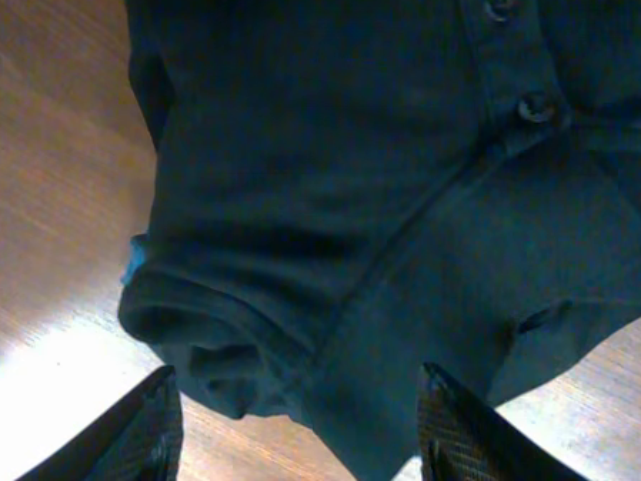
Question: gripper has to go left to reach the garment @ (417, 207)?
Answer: No.

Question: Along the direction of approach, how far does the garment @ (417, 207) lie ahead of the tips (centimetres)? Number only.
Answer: 8.4

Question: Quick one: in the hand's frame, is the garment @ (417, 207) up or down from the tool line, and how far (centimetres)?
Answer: up: 0.4

